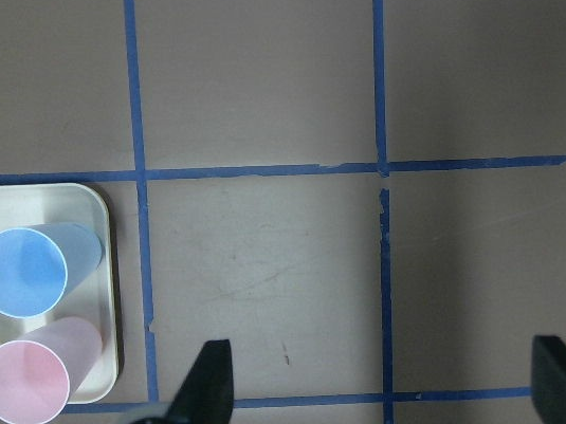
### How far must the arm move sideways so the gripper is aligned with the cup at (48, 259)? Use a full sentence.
Relative to the jaws, the side-to-side position of the cup at (48, 259) is 29.8cm left.

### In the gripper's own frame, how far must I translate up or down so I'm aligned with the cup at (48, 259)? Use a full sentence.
In the tool frame, the vertical correction needed to align with the cup at (48, 259) is 6.2cm down.

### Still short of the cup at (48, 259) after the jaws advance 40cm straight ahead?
No.

